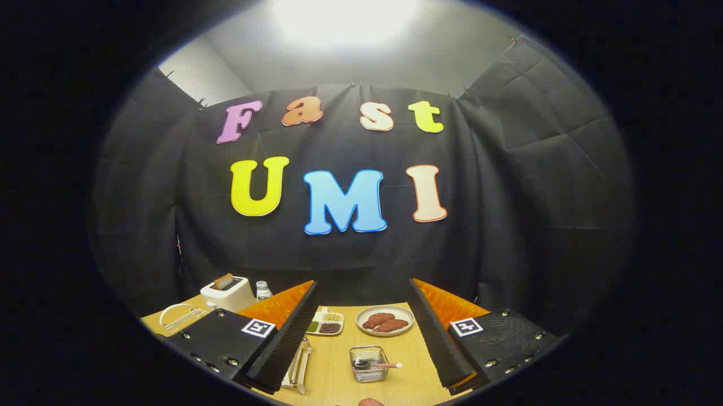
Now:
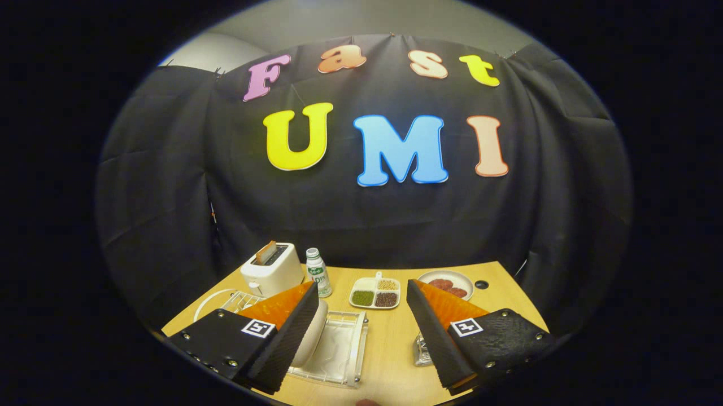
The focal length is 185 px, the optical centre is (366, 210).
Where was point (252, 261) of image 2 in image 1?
[210, 286]
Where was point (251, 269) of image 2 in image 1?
[210, 291]
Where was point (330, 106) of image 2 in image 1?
[286, 160]
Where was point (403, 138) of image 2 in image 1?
[345, 192]
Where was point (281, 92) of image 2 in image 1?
[248, 140]
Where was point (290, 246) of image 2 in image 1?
[244, 279]
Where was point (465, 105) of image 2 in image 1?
[406, 155]
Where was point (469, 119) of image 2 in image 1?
[408, 170]
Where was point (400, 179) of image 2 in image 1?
[342, 229]
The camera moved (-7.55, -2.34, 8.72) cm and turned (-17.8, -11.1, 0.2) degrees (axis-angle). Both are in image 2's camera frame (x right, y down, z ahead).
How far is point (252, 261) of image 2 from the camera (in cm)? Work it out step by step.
Match in image 1: (210, 286)
Lens distortion: too large to triangulate
Depth: about 45.2 cm
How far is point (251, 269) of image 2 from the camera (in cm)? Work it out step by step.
Match in image 1: (210, 291)
Lens distortion: too large to triangulate
Depth: about 41.3 cm
